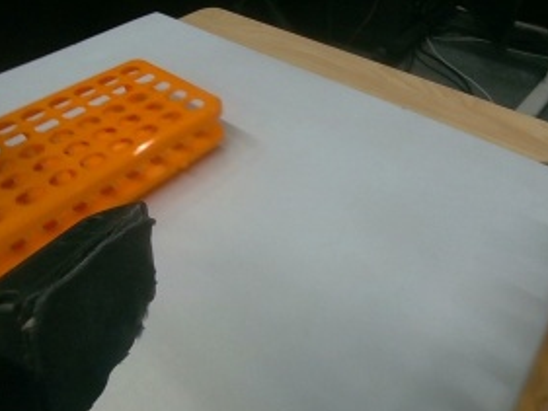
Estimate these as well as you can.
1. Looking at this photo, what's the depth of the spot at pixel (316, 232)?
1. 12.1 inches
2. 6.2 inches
1.
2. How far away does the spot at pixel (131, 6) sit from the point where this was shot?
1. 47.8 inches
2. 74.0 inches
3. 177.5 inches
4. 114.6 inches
1.
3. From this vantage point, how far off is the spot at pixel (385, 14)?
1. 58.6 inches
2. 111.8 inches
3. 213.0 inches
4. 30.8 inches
1.
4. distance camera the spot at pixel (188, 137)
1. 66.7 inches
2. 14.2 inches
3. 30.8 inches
2.
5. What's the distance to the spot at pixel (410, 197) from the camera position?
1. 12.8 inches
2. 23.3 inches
1.
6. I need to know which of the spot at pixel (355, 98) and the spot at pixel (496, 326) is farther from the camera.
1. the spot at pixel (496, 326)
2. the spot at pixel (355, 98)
2.
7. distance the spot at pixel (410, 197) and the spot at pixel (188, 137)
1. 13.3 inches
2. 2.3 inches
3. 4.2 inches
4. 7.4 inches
4.
